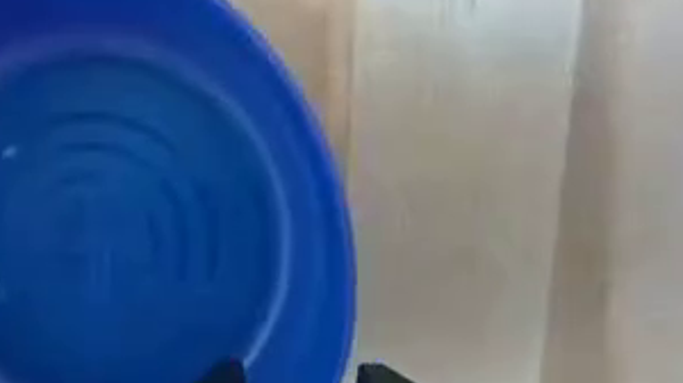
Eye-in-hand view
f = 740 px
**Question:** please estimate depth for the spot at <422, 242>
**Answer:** 190 mm

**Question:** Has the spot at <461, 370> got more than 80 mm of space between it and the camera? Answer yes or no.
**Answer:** yes

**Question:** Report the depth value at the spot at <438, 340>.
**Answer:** 192 mm

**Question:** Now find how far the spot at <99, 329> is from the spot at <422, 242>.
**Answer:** 87 mm

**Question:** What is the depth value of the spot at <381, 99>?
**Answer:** 187 mm

